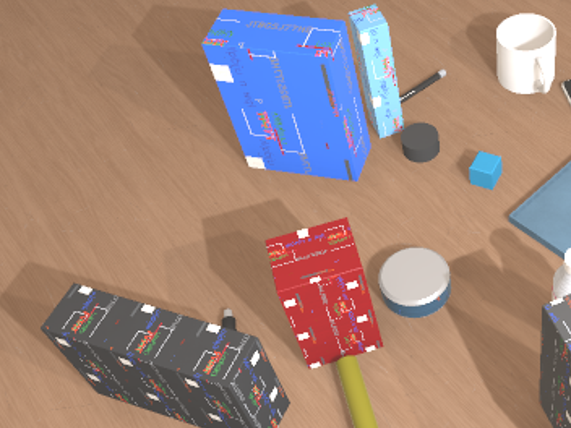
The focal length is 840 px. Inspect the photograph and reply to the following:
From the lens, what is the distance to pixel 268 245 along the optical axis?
2.923 feet

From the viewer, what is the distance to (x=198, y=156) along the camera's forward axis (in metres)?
1.23

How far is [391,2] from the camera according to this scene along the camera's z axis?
1.37m

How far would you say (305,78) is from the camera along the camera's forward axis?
1017 mm

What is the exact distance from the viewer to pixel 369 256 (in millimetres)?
1052

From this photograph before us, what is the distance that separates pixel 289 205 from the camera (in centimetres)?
113.6

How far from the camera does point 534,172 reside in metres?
1.08

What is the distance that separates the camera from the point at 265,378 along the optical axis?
0.88 m

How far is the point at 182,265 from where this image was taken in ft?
3.64
